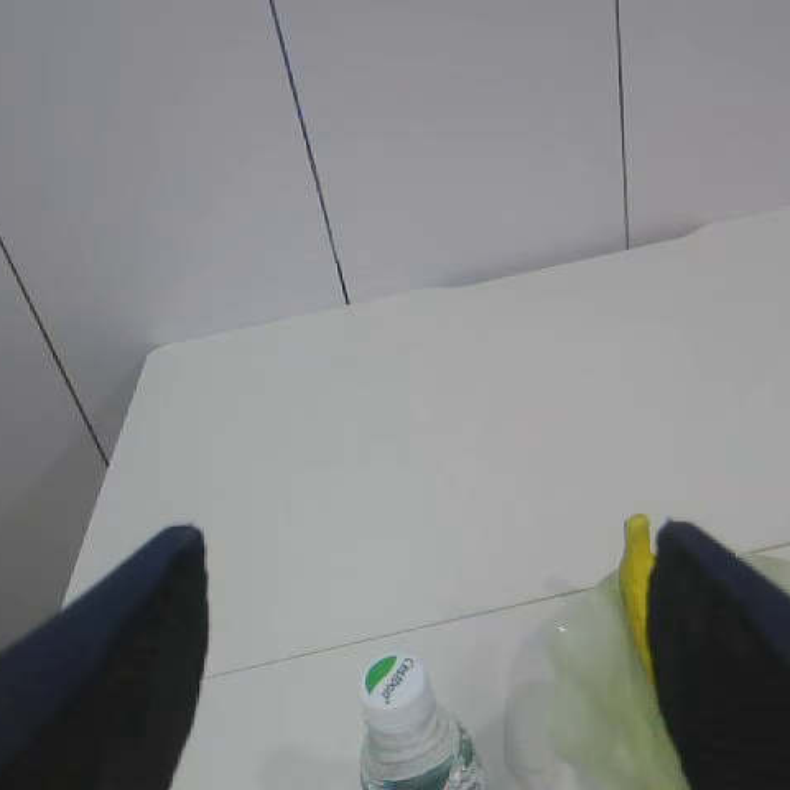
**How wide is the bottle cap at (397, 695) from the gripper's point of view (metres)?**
roughly 0.031 m

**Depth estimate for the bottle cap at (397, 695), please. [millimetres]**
roughly 356 mm

